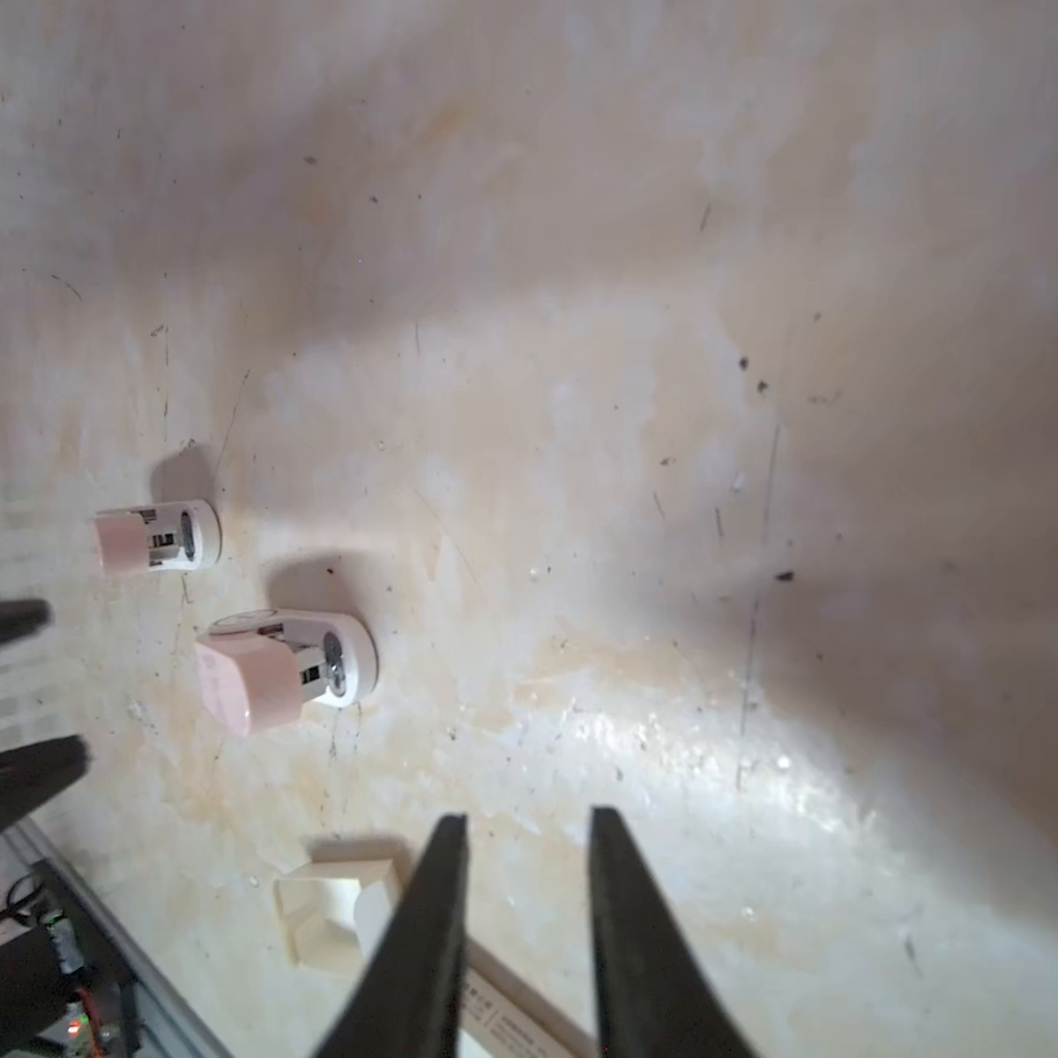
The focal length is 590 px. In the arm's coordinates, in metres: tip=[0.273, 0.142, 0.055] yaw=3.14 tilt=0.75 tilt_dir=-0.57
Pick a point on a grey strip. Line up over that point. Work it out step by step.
Grey strip: pixel (160, 1004)
Where the gripper would land: (646, 742)
Gap right in the image ≈ -0.322 m
Gap up in the image ≈ -0.248 m
Image right, in the arm's axes = (cos(yaw), sin(yaw)) = (cos(3.14), sin(3.14)) = (-1.000, 0.002)
Image up, in the arm's axes = (-sin(yaw), cos(yaw)) = (-0.002, -1.000)
Move = gap right × image right + gap up × image up = -0.322 × (-1.000, 0.002) + (-0.248) × (-0.002, -1.000) = (0.322, 0.247) m
Target = tip + move = (0.273, 0.142) + (0.322, 0.247) = (0.595, 0.389) m
Distance to move = √(0.322² + 0.247²) = 0.406 m
Lined up before moving (within 0.02 m)? 0.406 ≥ 0.02, so no
